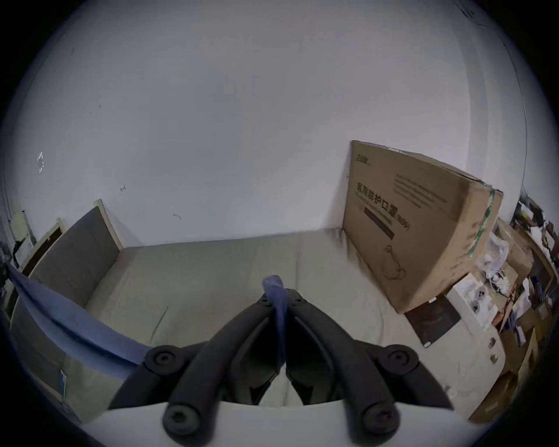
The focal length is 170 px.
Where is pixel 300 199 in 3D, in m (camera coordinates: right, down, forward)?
(0.104, -0.122, 0.830)

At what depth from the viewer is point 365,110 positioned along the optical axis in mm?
607

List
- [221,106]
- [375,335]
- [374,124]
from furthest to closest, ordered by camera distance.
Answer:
[374,124] → [221,106] → [375,335]

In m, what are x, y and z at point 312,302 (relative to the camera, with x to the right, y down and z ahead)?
(0.114, 0.273, 0.529)

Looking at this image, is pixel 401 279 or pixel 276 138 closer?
pixel 401 279

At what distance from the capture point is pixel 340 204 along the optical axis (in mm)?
871

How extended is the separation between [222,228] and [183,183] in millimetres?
315

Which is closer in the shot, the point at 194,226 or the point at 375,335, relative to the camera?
the point at 375,335

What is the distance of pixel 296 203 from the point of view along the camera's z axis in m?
0.84

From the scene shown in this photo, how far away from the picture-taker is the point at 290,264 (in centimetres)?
70.1

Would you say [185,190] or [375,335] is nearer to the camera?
[375,335]

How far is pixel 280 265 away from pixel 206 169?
0.55 meters

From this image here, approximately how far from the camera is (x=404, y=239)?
1.447 ft

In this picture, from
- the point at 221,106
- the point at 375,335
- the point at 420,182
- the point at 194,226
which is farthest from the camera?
the point at 194,226

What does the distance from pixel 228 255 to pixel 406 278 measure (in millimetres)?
747

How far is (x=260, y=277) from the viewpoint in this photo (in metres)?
0.64

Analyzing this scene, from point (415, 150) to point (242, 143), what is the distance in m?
0.98

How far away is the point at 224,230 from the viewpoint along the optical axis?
86.5cm

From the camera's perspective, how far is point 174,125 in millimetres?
557

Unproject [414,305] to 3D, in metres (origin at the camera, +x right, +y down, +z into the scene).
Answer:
(0.491, 0.298, 0.420)

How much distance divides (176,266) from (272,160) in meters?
0.68

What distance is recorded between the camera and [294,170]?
750 mm

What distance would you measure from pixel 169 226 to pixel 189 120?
1.891 feet
